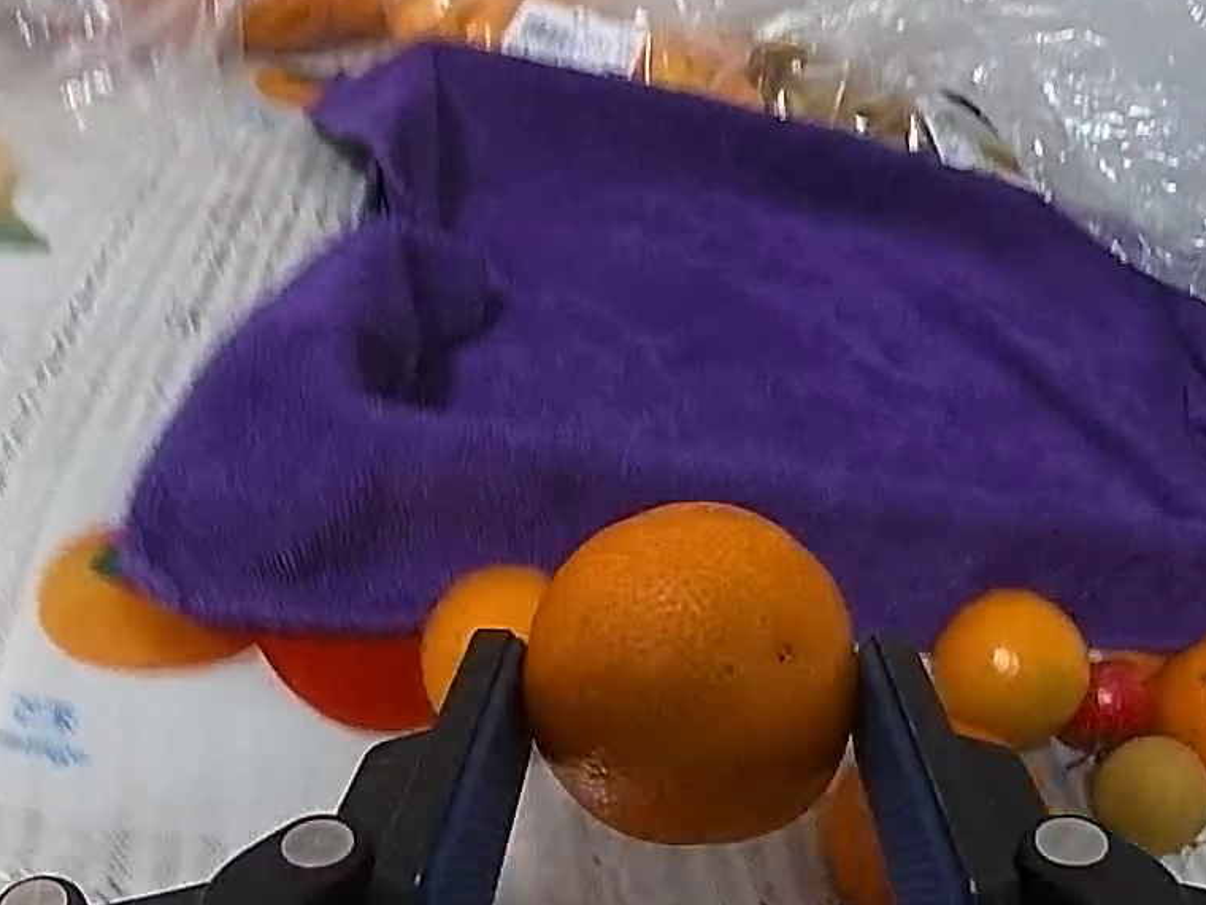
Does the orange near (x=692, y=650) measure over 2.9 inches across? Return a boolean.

False

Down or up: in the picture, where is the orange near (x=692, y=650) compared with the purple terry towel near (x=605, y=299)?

Down.

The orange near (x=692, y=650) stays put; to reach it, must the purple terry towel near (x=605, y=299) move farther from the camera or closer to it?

Closer.

